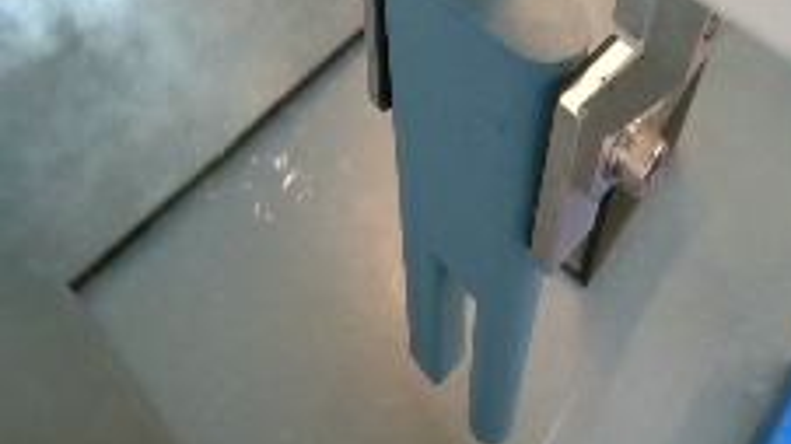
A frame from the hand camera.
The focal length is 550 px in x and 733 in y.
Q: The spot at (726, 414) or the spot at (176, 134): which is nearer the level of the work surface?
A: The spot at (726, 414).
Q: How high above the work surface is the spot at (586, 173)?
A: About 19.1 cm.
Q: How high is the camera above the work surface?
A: About 27.3 cm.
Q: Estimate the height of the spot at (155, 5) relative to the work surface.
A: About 6.4 cm.
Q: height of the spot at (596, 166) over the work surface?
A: About 19.2 cm.
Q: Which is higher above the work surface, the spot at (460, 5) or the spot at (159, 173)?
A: The spot at (460, 5).
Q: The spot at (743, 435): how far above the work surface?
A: About 0.0 cm.
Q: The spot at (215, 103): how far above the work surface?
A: About 2.5 cm.
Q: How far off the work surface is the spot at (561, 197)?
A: About 18.4 cm.
